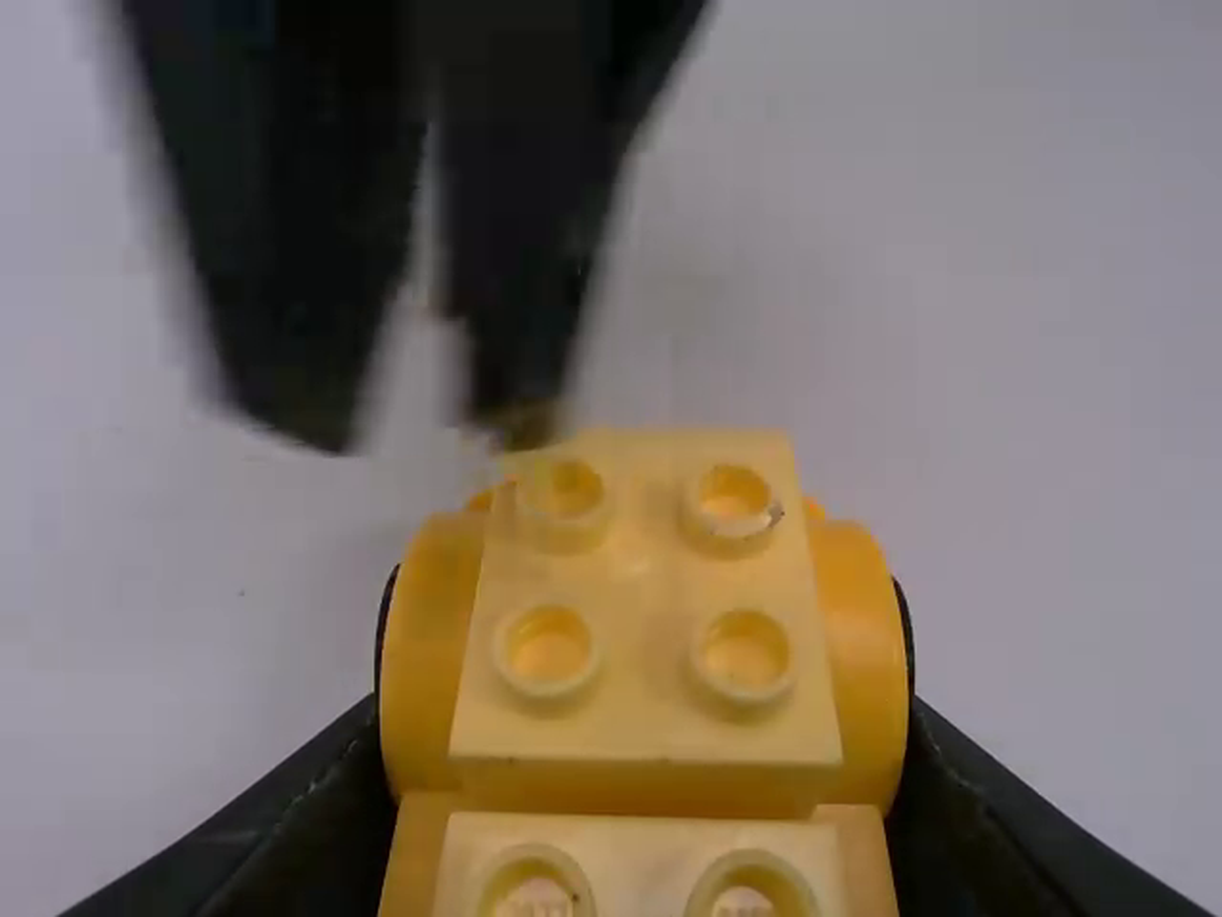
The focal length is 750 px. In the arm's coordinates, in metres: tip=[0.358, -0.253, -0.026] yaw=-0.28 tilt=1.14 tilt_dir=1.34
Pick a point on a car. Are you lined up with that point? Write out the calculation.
Car: at (650, 717)
Going straight down, the gripper lands at: (631, 736)
Gap right in the image ≈ 0.006 m
Gap up in the image ≈ -0.010 m, after correcting for the viewing angle (in raw pixels, the point is above the landing spot)
Image right, in the arm's axes = (cos(yaw), sin(yaw)) = (cos(-0.28), sin(-0.28)) = (0.961, -0.276)
Image up, in the arm's axes = (-sin(yaw), cos(yaw)) = (0.276, 0.961)
Move = gap right × image right + gap up × image up = 0.006 × (0.961, -0.276) + (-0.010) × (0.276, 0.961) = (0.003, -0.011) m
Goal = tip + move = (0.358, -0.253) + (0.003, -0.011) = (0.361, -0.264) m
Distance to move = √(0.003² + (-0.011)²) = 0.011 m
Lined up (within 0.02 m)? 0.011 < 0.02, so yes
